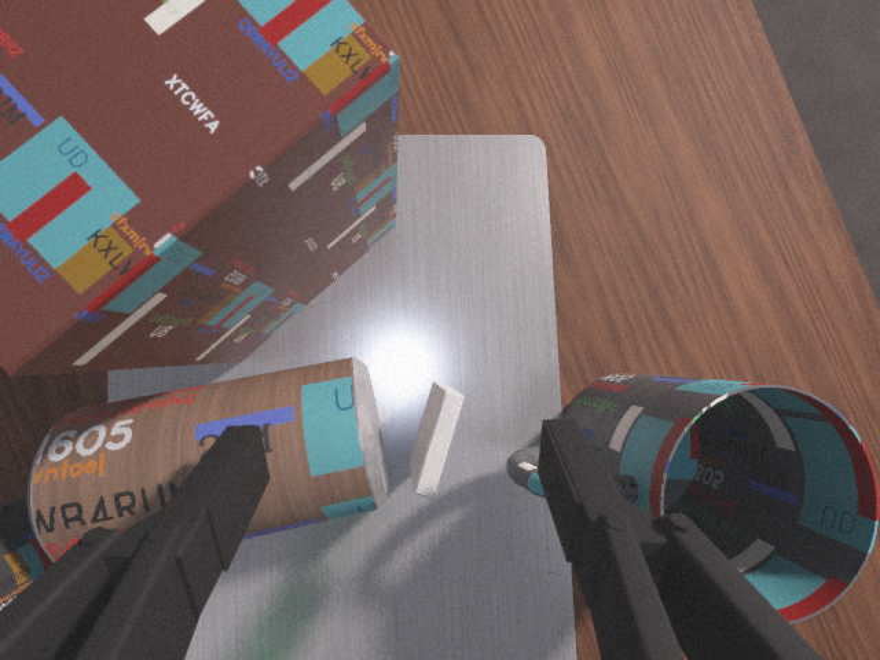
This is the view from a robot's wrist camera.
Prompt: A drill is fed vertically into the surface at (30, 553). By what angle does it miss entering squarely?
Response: Approximately 90°

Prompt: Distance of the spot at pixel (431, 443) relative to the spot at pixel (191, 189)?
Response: Approximately 0.123 m

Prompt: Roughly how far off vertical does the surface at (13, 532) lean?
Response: Approximately 0°

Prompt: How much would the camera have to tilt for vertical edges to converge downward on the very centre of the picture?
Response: Approximately 7°

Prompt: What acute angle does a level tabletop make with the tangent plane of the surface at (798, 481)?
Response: Approximately 90°

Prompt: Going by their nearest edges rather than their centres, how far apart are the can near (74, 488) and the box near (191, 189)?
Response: Approximately 0.008 m

